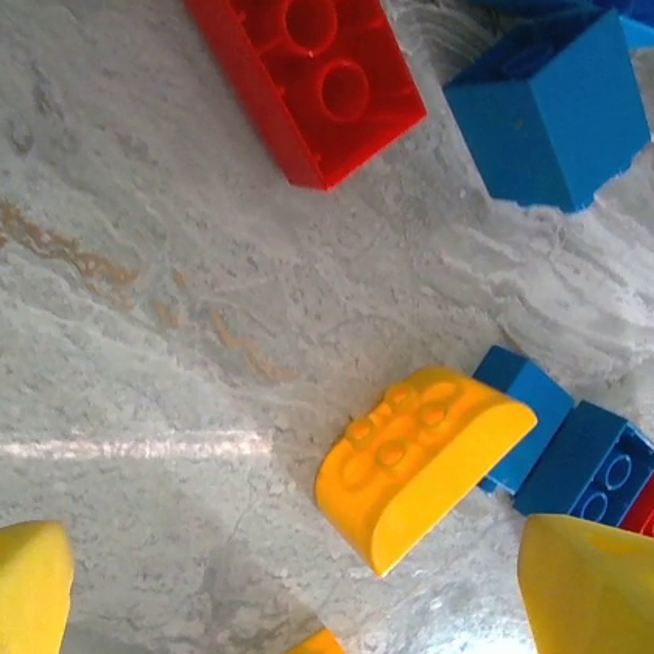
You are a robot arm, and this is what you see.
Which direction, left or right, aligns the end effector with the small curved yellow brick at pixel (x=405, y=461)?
Right
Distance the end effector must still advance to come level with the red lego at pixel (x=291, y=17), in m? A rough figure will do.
0.07m
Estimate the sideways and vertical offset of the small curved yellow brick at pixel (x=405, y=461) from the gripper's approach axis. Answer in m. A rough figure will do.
0.03m right / 0.03m down
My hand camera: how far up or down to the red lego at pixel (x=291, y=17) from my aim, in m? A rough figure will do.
0.07m up
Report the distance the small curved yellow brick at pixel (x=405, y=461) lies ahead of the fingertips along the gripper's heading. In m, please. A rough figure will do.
0.06m
